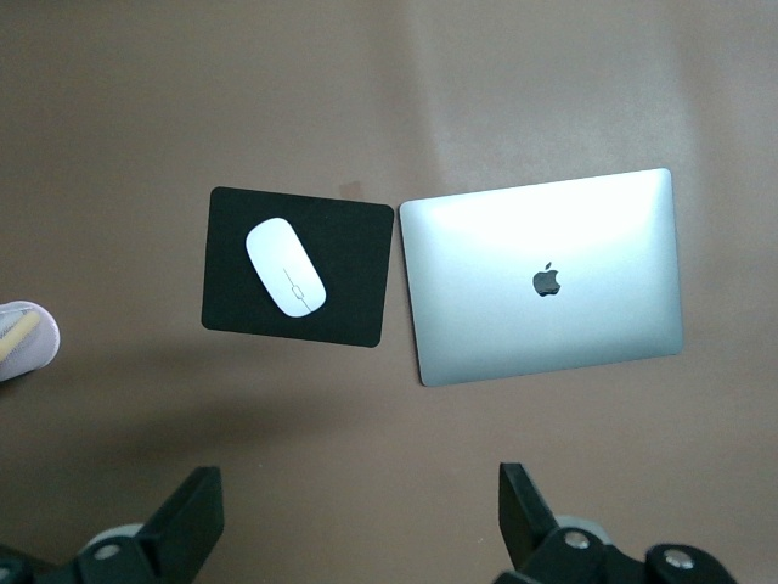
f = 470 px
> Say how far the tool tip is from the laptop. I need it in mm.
415
